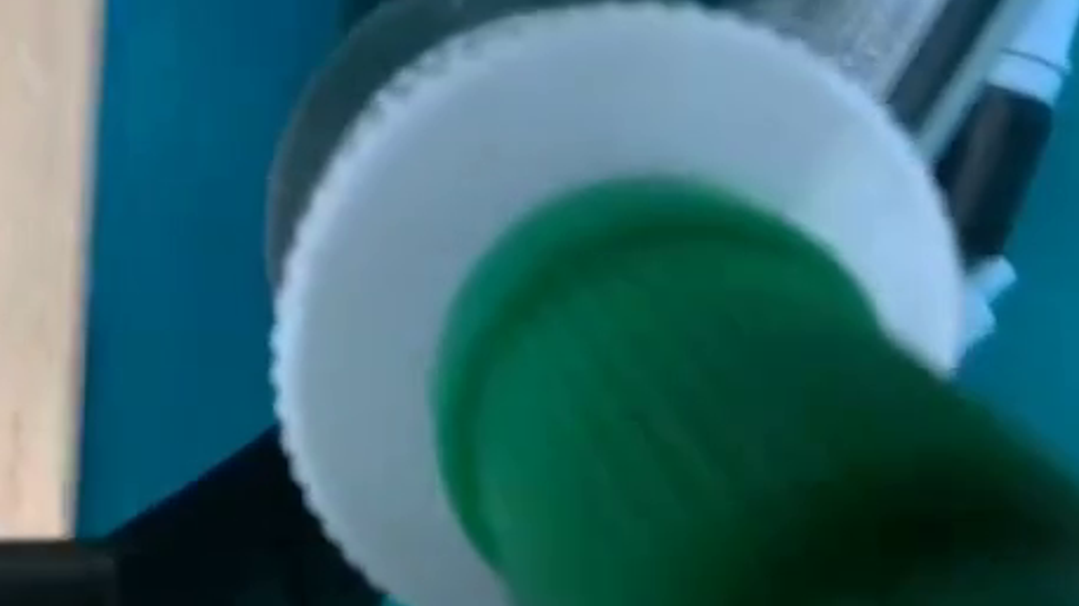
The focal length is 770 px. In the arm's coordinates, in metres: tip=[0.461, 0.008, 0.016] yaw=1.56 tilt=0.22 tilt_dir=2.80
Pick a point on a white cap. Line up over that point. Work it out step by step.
White cap: pixel (1030, 71)
Going straight down, the gripper lands at: (515, 323)
Offset right in the image ≈ 0.072 m
Offset up in the image ≈ 0.042 m
Image right, in the arm's axes = (cos(yaw), sin(yaw)) = (cos(1.56), sin(1.56)) = (0.011, 1.000)
Image up, in the arm's axes = (-sin(yaw), cos(yaw)) = (-1.000, 0.011)
Move = offset right × image right + offset up × image up = 0.072 × (0.011, 1.000) + 0.042 × (-1.000, 0.011) = (-0.041, 0.072) m
New position = tip + move = (0.461, 0.008) + (-0.041, 0.072) = (0.420, 0.080) m
Distance to move = √((-0.041)² + 0.072²) = 0.083 m
Lined up to begin with (within 0.02 m)? 0.083 ≥ 0.02, so no
